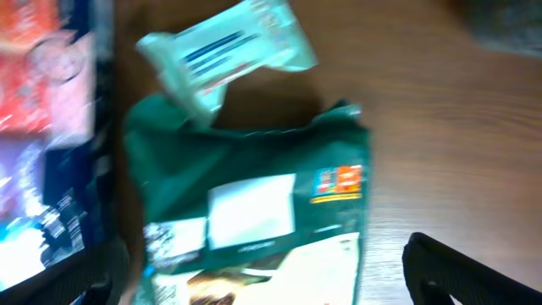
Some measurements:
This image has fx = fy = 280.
how far left-right is the cream snack bag at (251, 37) relative to the hand
0.016 m left.
vertical distance from gripper axis to the cream snack bag at (251, 37) (tool frame)?
0.058 m up.
To grab the green food pouch at (255, 194), do I steer left or right?
Left.
How deep is the green food pouch at (255, 194) relative to the fingertips, in the gripper's pointing direction?
0.087 m.
